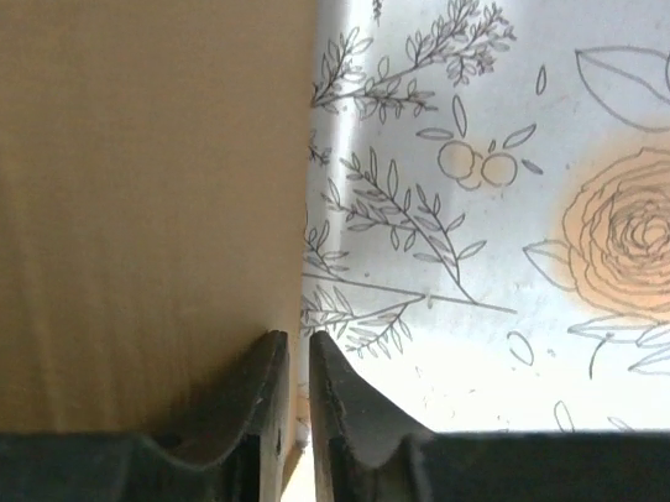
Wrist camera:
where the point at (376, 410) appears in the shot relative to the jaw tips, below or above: Below
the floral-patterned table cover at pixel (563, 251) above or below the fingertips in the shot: Above
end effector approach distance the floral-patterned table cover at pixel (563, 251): 7 millimeters
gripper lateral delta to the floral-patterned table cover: Right by 65 millimeters
